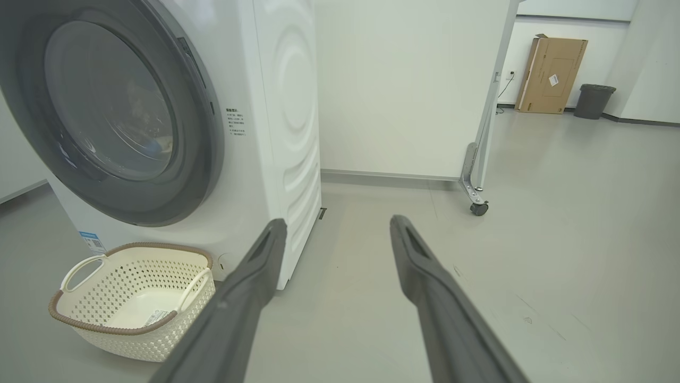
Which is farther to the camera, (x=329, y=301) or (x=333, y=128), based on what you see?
(x=333, y=128)

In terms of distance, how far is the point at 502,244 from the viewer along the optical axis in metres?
0.86

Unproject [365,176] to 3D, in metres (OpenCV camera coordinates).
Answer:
(0.122, -0.068, 1.322)

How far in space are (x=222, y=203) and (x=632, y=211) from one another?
5.011 feet

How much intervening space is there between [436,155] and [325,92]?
1.756ft

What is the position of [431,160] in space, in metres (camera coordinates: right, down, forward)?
(0.393, -0.130, 1.136)

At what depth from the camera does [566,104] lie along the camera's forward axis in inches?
110.90

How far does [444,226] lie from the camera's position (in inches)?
37.62

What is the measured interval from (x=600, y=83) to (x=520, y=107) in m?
1.01

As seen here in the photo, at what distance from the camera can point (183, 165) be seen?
1.649ft

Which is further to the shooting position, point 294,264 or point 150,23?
point 294,264

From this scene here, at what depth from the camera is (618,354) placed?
526 mm

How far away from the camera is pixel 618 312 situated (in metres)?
0.62

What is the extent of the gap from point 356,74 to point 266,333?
90.9 cm

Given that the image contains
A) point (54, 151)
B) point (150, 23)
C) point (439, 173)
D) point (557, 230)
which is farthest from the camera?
point (439, 173)

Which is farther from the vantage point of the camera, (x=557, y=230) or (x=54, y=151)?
(x=557, y=230)

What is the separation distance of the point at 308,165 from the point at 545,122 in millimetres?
2612

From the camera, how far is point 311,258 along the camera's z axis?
2.642 feet

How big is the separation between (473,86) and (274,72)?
81.0 centimetres

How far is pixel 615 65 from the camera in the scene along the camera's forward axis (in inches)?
105.92

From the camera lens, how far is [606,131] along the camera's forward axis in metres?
2.15

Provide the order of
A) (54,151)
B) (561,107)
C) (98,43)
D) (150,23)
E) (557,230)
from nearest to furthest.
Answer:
(150,23)
(98,43)
(54,151)
(557,230)
(561,107)

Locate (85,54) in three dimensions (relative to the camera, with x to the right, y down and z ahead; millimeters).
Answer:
(-500, -265, 480)
